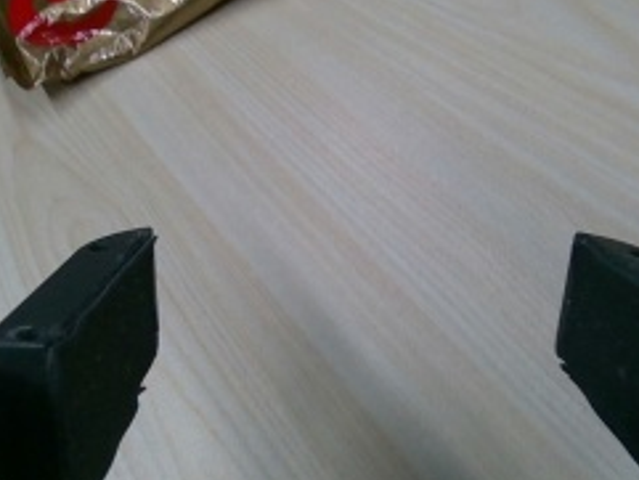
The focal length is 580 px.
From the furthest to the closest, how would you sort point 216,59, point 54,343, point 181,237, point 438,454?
point 216,59 → point 181,237 → point 438,454 → point 54,343

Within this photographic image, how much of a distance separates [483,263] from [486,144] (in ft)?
0.130

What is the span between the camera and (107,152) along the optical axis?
0.199 metres

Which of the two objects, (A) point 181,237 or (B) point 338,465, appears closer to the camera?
(B) point 338,465

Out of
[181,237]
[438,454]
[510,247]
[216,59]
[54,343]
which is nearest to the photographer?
[54,343]

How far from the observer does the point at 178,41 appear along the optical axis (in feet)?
0.725

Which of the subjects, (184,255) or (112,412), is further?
(184,255)

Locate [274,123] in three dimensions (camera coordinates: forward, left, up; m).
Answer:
(0.191, 0.015, 0.039)

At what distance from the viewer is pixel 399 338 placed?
149 mm

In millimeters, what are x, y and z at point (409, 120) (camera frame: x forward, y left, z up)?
(182, -28, 38)

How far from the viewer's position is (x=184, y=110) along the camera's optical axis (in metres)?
0.202

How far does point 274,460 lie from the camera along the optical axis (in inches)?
5.48

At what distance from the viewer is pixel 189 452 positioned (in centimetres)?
14.4

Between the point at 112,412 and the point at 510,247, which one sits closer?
the point at 112,412

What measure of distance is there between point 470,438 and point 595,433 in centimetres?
2.7

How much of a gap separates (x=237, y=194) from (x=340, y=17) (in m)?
0.083

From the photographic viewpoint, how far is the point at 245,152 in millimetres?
188

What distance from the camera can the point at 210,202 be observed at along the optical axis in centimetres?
18.0

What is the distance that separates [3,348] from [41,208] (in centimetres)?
14.3

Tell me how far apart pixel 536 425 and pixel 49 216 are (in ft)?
0.520

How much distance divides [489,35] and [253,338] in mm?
127

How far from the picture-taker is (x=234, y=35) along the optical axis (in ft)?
0.712

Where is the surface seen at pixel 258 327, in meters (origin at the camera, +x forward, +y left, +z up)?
(0.157, 0.017, -0.024)
